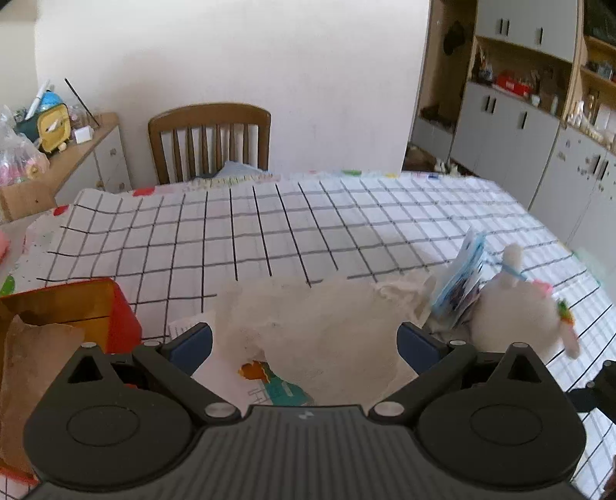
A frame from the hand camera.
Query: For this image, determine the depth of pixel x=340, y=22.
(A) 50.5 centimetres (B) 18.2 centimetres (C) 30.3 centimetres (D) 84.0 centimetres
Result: D
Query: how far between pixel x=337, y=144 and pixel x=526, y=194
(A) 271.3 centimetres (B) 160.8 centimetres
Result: B
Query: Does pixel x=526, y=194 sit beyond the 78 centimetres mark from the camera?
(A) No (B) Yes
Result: B
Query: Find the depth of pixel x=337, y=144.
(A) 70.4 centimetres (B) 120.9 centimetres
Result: B
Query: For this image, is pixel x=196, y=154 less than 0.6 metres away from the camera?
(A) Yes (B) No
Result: B
